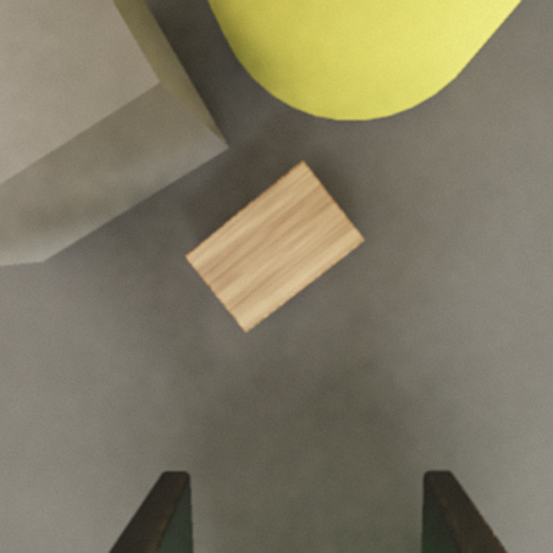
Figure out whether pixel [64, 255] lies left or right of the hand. left
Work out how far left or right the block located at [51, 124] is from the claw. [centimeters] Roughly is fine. 4 centimeters left
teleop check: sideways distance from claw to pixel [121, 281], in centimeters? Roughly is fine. 5 centimeters left
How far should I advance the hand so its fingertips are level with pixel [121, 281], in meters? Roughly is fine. 0.04 meters
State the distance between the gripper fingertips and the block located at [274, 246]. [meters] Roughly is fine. 0.06 meters
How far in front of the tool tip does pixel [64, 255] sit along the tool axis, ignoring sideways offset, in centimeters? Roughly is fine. 4 centimeters
